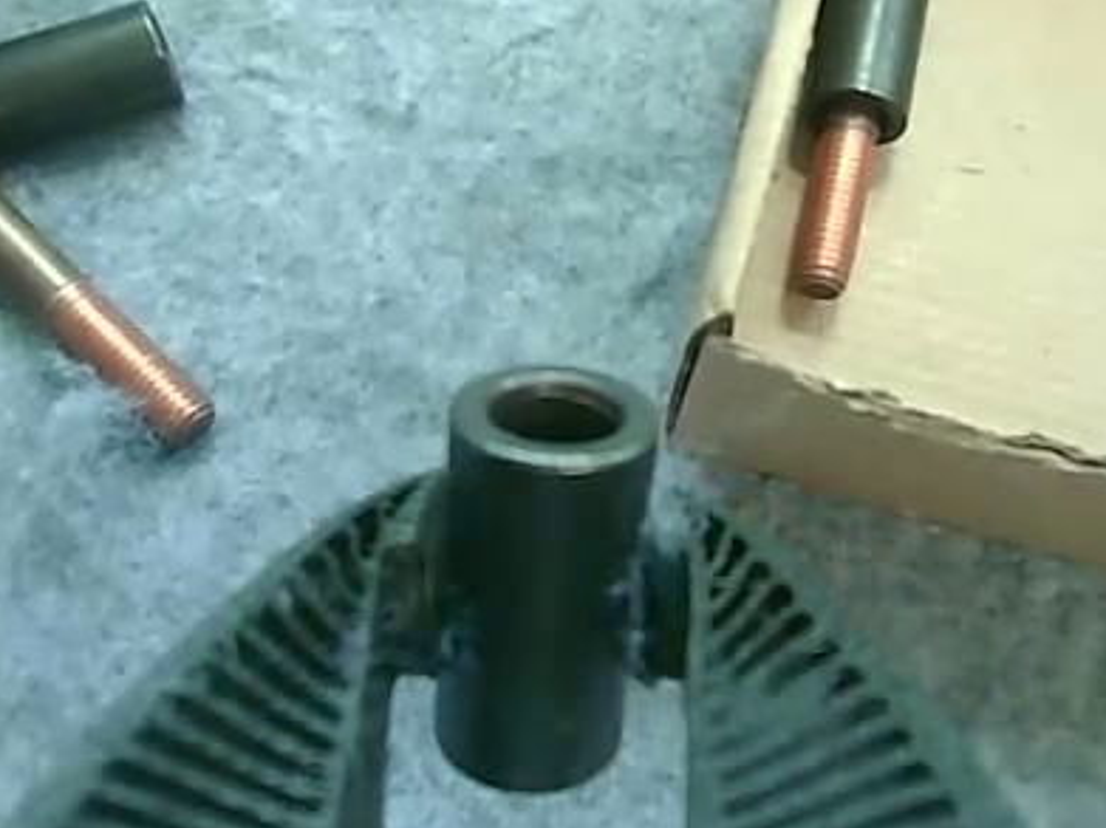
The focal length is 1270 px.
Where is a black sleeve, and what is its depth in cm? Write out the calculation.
Pixel: (553, 640)
Opposite edges: (507, 790), (562, 367)
Size in pixels = sqrt((562 - 507)^2 + (790 - 367)^2) = 427 px
Physical size: about 4.0 cm
Distance = focal length * physical size / size in pixels = 1270 * 4.0 / 427 = 11.9 cm
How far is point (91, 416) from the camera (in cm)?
19.6
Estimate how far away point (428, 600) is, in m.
0.116
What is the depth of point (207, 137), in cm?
21.8
